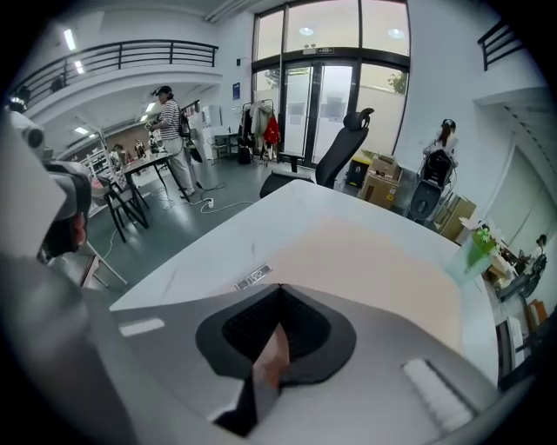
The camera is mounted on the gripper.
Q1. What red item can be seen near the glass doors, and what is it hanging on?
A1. A red garment is hanging on a clothes rack near the glass doors.

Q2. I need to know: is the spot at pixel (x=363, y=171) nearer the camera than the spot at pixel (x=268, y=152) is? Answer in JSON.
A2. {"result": true}

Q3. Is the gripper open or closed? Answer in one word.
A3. Closed

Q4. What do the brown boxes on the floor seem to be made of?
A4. Cardboard

